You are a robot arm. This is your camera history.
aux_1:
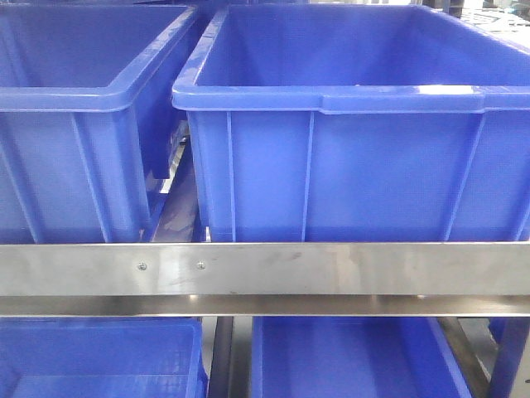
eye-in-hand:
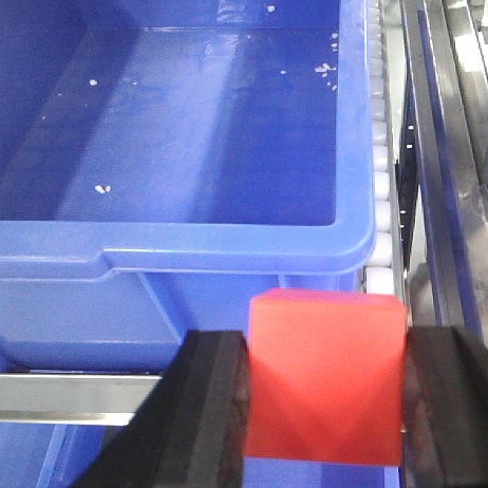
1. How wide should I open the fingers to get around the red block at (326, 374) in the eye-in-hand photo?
1.3 inches
